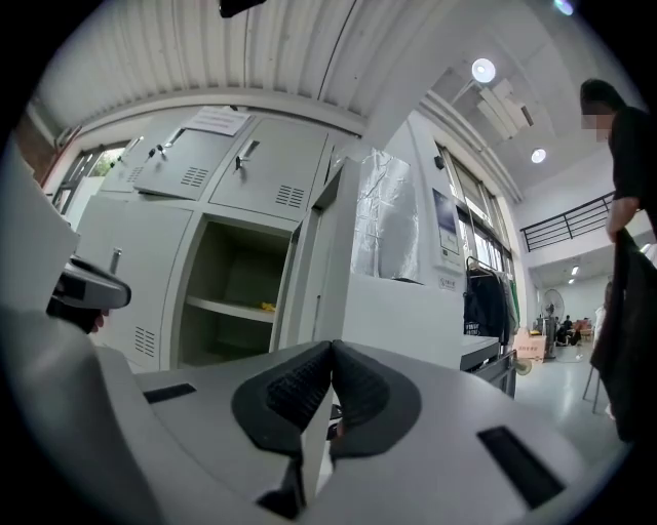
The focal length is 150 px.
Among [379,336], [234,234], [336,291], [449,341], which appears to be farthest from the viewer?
[234,234]

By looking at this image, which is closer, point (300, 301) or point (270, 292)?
point (300, 301)

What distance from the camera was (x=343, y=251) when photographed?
0.436 ft

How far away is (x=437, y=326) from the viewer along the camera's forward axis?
1.268 ft

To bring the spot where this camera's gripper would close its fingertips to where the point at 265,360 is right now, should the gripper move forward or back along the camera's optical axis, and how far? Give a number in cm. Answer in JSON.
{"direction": "back", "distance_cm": 3.3}

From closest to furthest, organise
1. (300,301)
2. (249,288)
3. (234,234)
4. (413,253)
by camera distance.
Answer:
(300,301) < (234,234) < (413,253) < (249,288)

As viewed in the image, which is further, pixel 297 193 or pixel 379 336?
pixel 297 193

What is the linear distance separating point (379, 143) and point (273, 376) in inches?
68.79

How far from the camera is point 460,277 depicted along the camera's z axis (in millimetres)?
1260

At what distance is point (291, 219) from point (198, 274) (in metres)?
0.298

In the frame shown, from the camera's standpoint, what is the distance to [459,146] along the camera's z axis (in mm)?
2406

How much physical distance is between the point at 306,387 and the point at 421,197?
1.677 meters

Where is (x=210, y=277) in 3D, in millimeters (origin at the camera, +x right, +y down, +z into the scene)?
(-404, 37, 439)

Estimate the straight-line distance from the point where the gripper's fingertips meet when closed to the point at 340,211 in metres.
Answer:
0.108

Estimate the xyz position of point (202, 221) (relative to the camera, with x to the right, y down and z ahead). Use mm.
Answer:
(-331, -112, 321)

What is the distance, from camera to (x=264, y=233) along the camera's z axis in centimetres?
42.0

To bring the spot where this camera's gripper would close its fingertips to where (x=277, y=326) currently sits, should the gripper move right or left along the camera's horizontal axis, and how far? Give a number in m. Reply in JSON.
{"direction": "left", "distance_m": 0.114}

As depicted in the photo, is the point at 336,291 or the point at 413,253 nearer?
the point at 336,291

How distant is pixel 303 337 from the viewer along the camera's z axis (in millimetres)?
174

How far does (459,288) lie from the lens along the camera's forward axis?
4.022 ft

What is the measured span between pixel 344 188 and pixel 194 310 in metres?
0.487

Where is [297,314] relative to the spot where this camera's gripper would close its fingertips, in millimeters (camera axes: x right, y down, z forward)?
(-40, 11, 91)

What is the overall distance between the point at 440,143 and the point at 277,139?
156.99 inches

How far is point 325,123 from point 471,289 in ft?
6.951

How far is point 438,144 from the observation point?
2520 millimetres

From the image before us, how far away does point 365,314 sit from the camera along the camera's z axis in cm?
33.7

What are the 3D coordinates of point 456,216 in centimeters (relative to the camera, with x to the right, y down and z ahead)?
(137.7, -55.2, 144.1)
